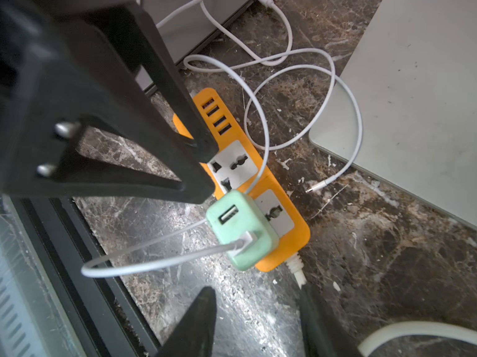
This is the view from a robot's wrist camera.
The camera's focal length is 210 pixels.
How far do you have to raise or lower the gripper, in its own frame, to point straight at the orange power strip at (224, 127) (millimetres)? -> up by 43 millimetres
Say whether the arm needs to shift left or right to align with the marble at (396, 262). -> right
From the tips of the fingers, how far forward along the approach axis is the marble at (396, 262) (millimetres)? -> approximately 58 millimetres
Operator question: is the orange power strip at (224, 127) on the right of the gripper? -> nope
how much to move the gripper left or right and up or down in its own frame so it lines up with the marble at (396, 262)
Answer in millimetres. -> right by 109 millimetres; down by 42 millimetres
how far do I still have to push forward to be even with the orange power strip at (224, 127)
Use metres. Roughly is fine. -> approximately 0.12 metres
